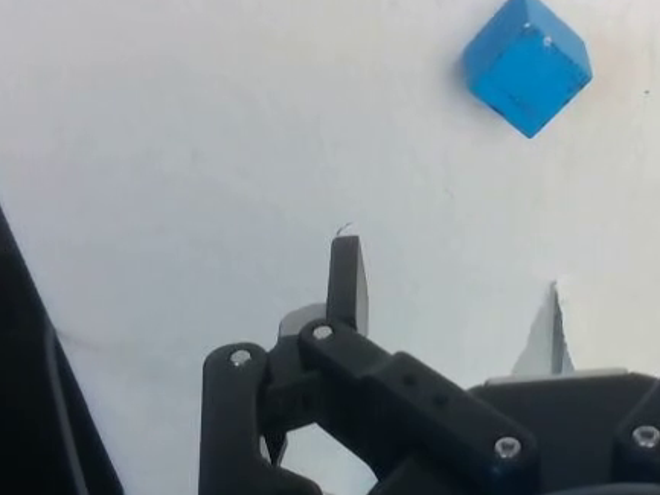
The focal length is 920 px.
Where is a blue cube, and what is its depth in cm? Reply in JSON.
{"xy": [525, 64], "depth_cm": 49.8}
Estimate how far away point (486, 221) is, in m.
0.629
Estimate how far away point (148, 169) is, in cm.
60.8
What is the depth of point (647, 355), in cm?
71.0
